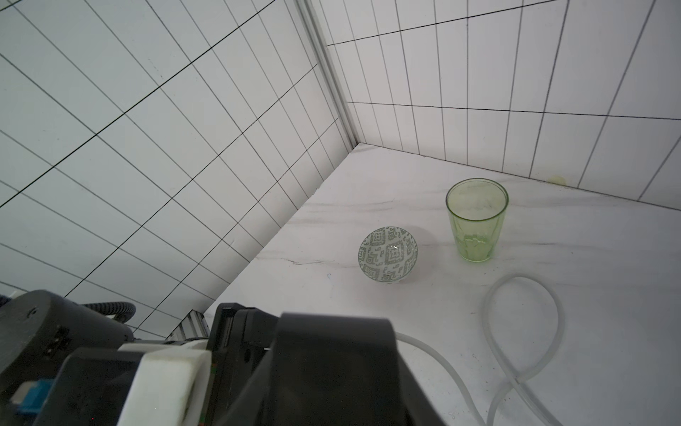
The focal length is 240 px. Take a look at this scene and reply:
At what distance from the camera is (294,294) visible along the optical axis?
567 mm

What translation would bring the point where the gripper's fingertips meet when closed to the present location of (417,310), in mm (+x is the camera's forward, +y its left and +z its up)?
(343, -158, -118)

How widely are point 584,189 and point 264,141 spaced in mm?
713

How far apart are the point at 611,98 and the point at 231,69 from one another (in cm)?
69.0

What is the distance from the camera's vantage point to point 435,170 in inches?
24.96

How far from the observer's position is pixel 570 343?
1.101 feet

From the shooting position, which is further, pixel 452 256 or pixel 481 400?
pixel 452 256

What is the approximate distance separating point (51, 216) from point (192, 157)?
25.7cm

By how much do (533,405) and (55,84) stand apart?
849 mm

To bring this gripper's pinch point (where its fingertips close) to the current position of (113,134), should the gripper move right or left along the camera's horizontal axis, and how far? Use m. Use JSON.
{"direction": "left", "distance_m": 0.420}

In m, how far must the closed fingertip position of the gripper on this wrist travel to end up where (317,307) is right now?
0.45

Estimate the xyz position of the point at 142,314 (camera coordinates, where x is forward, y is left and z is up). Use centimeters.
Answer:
(59.2, 47.1, -23.7)

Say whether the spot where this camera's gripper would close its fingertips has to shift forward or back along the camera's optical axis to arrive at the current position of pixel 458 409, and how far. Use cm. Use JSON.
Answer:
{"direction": "back", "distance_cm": 3.5}

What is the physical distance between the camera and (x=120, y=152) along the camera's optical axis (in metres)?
0.47

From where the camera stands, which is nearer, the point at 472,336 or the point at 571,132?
the point at 472,336

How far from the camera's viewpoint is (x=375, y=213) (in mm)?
621

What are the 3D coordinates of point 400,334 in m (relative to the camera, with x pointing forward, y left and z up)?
(0.416, -0.120, -0.199)

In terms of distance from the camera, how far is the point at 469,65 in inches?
17.72

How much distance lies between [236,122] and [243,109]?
0.03 meters

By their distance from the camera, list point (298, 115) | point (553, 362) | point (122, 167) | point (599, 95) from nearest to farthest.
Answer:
point (553, 362) < point (599, 95) < point (122, 167) < point (298, 115)

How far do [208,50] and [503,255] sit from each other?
0.71 m

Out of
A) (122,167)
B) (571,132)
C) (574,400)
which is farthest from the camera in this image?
(122,167)

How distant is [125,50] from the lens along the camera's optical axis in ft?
1.41

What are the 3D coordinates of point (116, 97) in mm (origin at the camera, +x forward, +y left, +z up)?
(443, 401, 201)

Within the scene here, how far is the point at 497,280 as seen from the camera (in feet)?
1.38

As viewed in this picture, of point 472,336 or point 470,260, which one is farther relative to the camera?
point 470,260

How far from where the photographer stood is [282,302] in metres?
0.57
